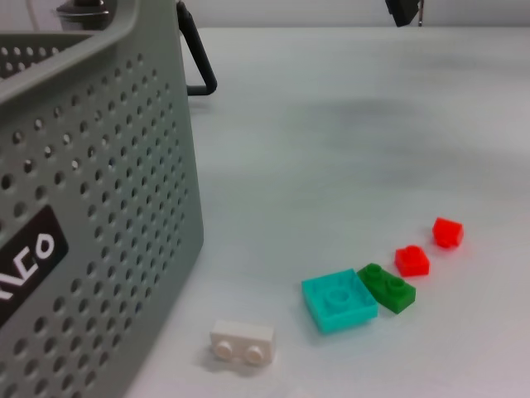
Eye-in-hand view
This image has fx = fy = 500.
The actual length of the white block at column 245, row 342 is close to 3.2cm.
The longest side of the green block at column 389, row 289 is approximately 3.3cm.
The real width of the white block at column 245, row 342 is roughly 1.7cm.
